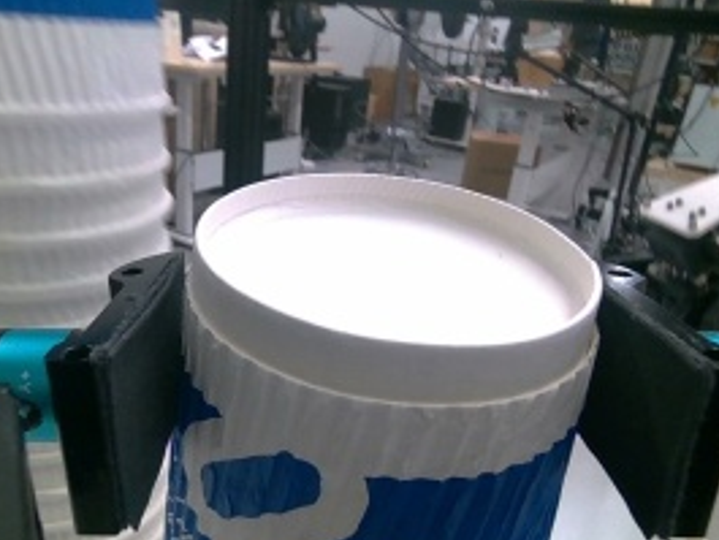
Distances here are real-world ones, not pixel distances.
The spot at pixel [657, 451] and the spot at pixel [172, 23] are 2.53 m apart.
When the spot at pixel [172, 23] and the spot at pixel [378, 145] are compared by camera distance, the farther is the spot at pixel [378, 145].
The estimated distance from the spot at pixel [476, 112] to the spot at pixel [283, 50] is 1.88 m.
Between the spot at pixel [126, 101] and the spot at pixel [421, 535], the distance is 0.13 m.
